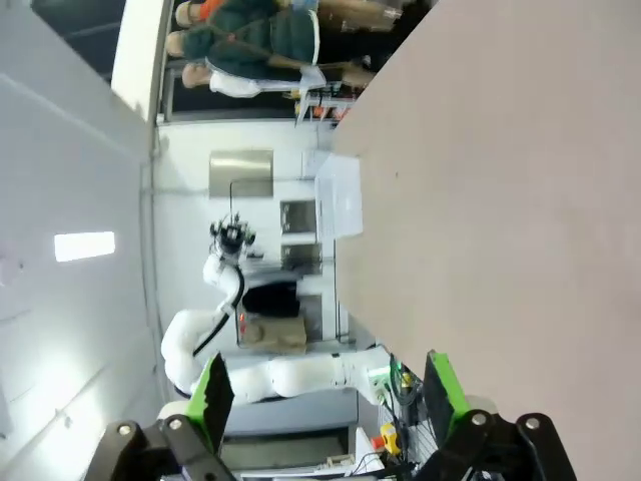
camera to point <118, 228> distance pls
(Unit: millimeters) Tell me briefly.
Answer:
The range from the camera to point <118, 228> is 2954 millimeters.
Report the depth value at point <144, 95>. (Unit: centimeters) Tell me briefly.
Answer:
The camera sees point <144, 95> at a depth of 313.4 centimeters.
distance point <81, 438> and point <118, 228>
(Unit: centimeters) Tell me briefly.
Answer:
A string stretched from point <81, 438> to point <118, 228> would measure 185.2 centimeters.
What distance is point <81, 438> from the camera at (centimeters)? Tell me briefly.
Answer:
Point <81, 438> sits 196.7 centimeters from the camera.
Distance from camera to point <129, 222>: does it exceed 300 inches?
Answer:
No
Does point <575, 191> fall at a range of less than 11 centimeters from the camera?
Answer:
No
